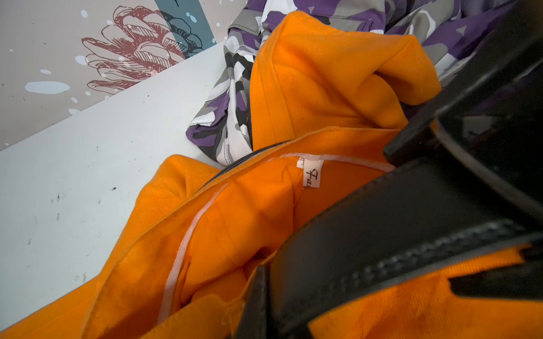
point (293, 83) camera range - 8.0 inches.
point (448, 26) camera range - 9.3 inches.
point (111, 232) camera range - 9.7 inches.
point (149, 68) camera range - 18.3 inches.
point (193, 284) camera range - 5.4 inches.
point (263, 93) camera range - 7.9 inches.
